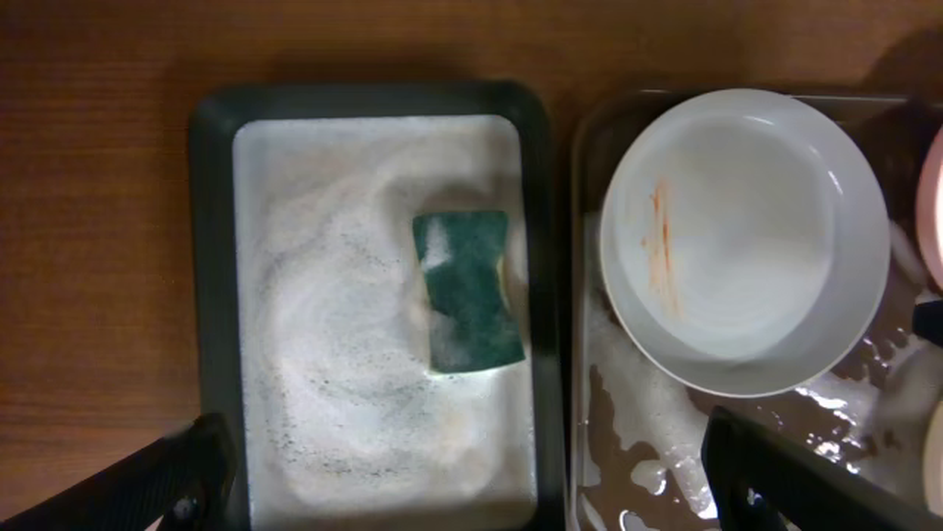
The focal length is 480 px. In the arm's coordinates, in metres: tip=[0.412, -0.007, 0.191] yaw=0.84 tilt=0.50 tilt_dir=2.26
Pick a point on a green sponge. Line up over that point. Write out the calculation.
Green sponge: pixel (460, 236)
Going straight down, the gripper lands at: (444, 338)
Error right in the image ≈ 0.008 m
Error up in the image ≈ 0.056 m
Image right, in the arm's axes = (cos(yaw), sin(yaw)) = (cos(0.84), sin(0.84)) = (0.667, 0.745)
Image up, in the arm's axes = (-sin(yaw), cos(yaw)) = (-0.745, 0.667)
Move = error right × image right + error up × image up = 0.008 × (0.667, 0.745) + 0.056 × (-0.745, 0.667) = (-0.036, 0.043) m
New position = tip + move = (0.412, -0.007) + (-0.036, 0.043) = (0.376, 0.036) m
Length of the move = √((-0.036)² + 0.043²) = 0.056 m
Lined up before the move (within 0.02 m)? 0.056 ≥ 0.02, so no
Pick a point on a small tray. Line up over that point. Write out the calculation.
Small tray: pixel (640, 413)
Going straight down, the gripper lands at: (444, 338)
Error right in the image ≈ 0.127 m
Error up in the image ≈ -0.052 m
Image right, in the arm's axes = (cos(yaw), sin(yaw)) = (cos(0.84), sin(0.84)) = (0.667, 0.745)
Image up, in the arm's axes = (-sin(yaw), cos(yaw)) = (-0.745, 0.667)
Move = error right × image right + error up × image up = 0.127 × (0.667, 0.745) + (-0.052) × (-0.745, 0.667) = (0.123, 0.060) m
New position = tip + move = (0.412, -0.007) + (0.123, 0.060) = (0.535, 0.053) m
Length of the move = √(0.123² + 0.060²) = 0.137 m
Lined up before the move (within 0.02 m)? 0.137 ≥ 0.02, so no
